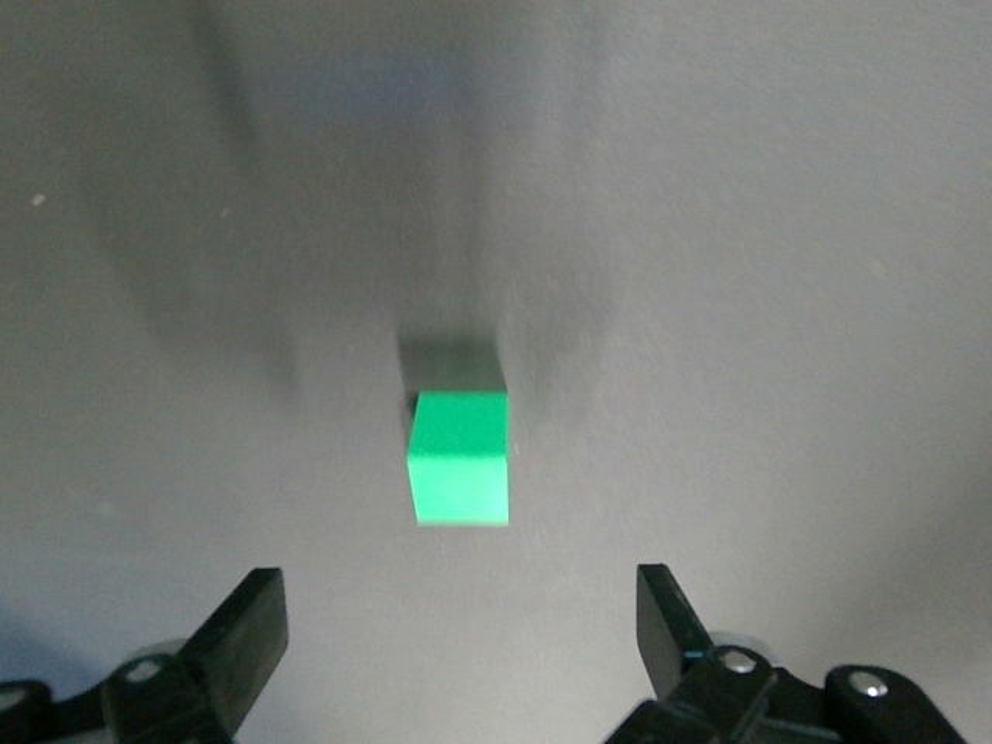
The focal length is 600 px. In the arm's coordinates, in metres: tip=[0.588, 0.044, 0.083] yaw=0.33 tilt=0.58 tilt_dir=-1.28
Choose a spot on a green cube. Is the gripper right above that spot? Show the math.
Green cube: pixel (459, 437)
Spot straight below the gripper: (473, 460)
Error right in the image ~ -0.005 m
Error up in the image ~ 0.003 m
Image right, in the arm's axes = (cos(yaw), sin(yaw)) = (cos(0.33), sin(0.33)) = (0.946, 0.324)
Image up, in the arm's axes = (-sin(yaw), cos(yaw)) = (-0.324, 0.946)
Move = error right * image right + error up * image up = -0.005 * (0.946, 0.324) + 0.003 * (-0.324, 0.946) = (-0.006, 0.001) m
Goal = tip + move = (0.588, 0.044) + (-0.006, 0.001) = (0.582, 0.045) m
Distance to move = sqrt((-0.006)**2 + 0.001**2) = 0.006 m
Lined up (within 0.02 m)? 0.006 < 0.02, so yes
